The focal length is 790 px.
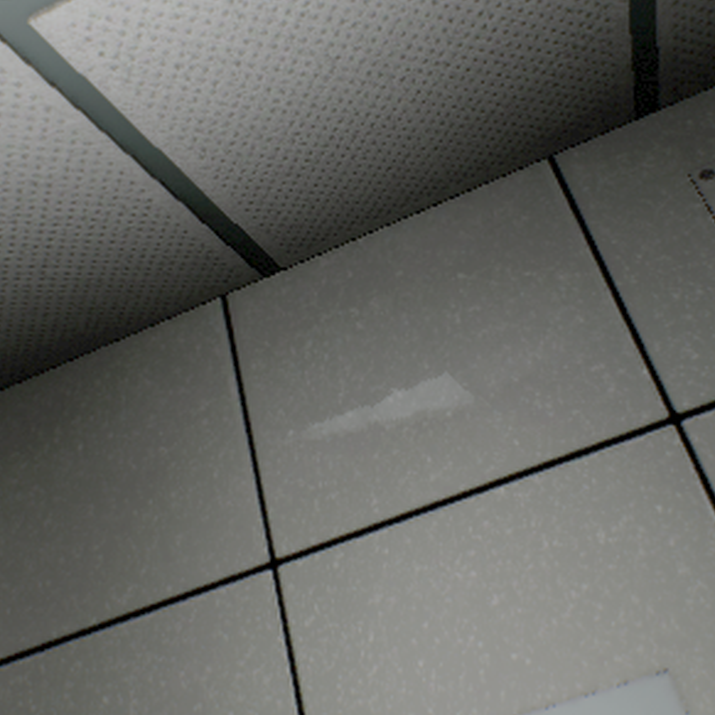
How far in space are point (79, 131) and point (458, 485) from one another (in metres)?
1.05

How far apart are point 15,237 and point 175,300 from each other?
0.47 m

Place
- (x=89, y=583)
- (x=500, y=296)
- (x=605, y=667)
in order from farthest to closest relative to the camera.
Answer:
(x=89, y=583) > (x=500, y=296) > (x=605, y=667)

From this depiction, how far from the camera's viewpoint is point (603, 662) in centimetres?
154

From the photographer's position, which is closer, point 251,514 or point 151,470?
point 251,514

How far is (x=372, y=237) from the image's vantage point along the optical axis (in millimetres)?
1991

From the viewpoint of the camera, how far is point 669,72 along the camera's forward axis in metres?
1.68

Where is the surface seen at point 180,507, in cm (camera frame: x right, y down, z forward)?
(-42, 34, 194)

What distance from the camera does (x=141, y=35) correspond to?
1251 mm

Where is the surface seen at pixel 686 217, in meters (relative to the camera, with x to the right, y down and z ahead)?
(0.74, -0.32, 1.73)

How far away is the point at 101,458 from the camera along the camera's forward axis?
2062 millimetres

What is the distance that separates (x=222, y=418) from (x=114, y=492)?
0.33m

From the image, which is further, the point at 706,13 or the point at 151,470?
the point at 151,470

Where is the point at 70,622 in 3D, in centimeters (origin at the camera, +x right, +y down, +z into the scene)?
(-67, 61, 195)

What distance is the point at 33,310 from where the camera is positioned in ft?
6.25

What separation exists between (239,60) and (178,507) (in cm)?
108

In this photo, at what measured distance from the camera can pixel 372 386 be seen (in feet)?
6.12

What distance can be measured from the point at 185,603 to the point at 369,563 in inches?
17.5

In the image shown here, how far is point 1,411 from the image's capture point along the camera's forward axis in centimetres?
223

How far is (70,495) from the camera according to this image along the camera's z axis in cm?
206

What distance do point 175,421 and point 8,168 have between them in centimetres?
79

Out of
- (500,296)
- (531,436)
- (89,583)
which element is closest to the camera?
(531,436)

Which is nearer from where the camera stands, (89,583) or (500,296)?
(500,296)
